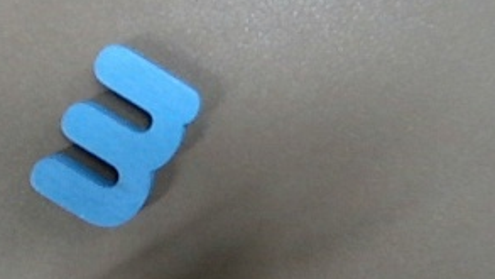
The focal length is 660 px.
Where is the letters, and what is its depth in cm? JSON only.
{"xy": [115, 136], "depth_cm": 13.7}
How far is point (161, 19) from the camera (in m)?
0.142
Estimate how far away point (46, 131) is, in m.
0.145
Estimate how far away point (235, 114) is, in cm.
14.5
